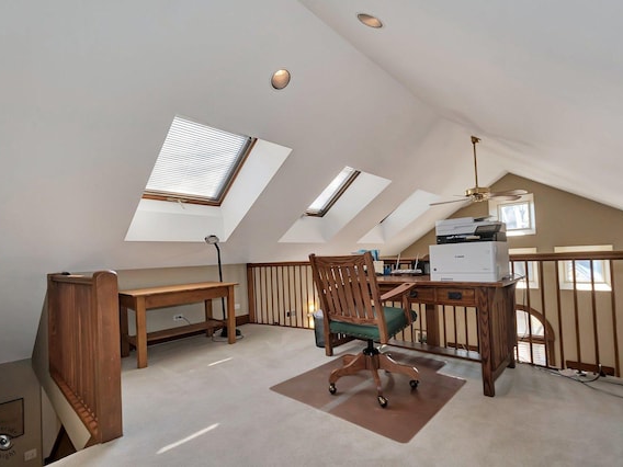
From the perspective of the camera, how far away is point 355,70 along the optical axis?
305 cm

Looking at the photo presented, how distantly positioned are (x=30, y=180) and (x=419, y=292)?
3024mm

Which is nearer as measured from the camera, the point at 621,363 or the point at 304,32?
the point at 304,32

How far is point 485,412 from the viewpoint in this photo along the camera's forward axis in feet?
6.79

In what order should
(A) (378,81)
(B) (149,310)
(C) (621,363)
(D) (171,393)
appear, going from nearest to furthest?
(D) (171,393) < (A) (378,81) < (B) (149,310) < (C) (621,363)

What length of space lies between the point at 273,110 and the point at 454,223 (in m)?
1.84

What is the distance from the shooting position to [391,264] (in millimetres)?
3765

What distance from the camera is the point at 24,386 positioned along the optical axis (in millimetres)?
3660

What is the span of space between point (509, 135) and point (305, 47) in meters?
2.30

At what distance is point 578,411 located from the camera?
79.2 inches

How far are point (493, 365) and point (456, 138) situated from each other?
3733 mm

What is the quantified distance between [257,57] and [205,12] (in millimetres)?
495

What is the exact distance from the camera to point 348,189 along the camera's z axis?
5453 mm

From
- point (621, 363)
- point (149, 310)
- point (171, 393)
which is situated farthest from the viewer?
point (621, 363)

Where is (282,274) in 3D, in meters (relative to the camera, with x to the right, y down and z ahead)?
(-0.43, 0.62, 4.97)

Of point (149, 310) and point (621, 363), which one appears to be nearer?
point (149, 310)

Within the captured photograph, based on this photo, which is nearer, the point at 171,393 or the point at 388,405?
the point at 388,405

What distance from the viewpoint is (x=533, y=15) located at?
1300 millimetres

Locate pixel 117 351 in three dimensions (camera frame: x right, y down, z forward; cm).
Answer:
(-117, 71, 205)

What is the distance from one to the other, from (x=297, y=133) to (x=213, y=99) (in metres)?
0.95

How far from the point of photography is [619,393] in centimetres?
222

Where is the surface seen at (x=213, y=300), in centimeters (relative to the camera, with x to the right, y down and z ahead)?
(-144, 99, 493)

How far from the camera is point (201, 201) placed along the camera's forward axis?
412 cm
